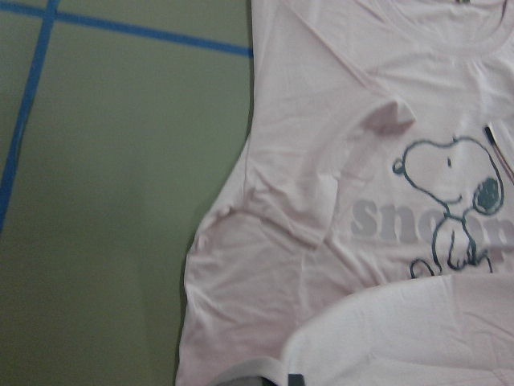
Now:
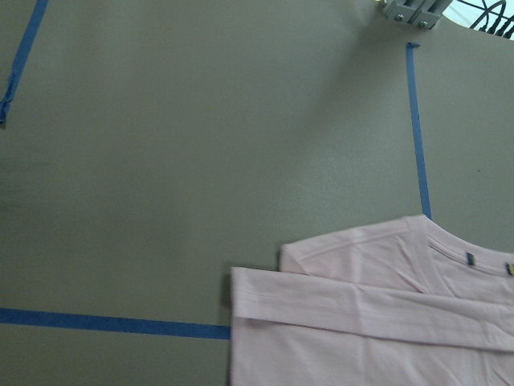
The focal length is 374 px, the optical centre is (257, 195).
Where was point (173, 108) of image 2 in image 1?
out of view
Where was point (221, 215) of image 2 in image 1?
out of view
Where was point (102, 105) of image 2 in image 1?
out of view
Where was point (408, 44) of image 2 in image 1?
out of view
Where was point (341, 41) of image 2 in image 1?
out of view
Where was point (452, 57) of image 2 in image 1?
out of view
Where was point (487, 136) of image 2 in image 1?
out of view
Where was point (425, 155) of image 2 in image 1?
out of view
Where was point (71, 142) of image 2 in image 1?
out of view
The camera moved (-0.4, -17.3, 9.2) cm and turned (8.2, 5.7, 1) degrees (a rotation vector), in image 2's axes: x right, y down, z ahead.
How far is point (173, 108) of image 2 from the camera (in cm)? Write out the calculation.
Same point in image 1: out of view, so can't triangulate
Depth ≈ 34.9 cm
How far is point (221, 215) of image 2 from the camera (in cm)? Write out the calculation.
Same point in image 1: out of view, so can't triangulate
Depth ≈ 32.5 cm
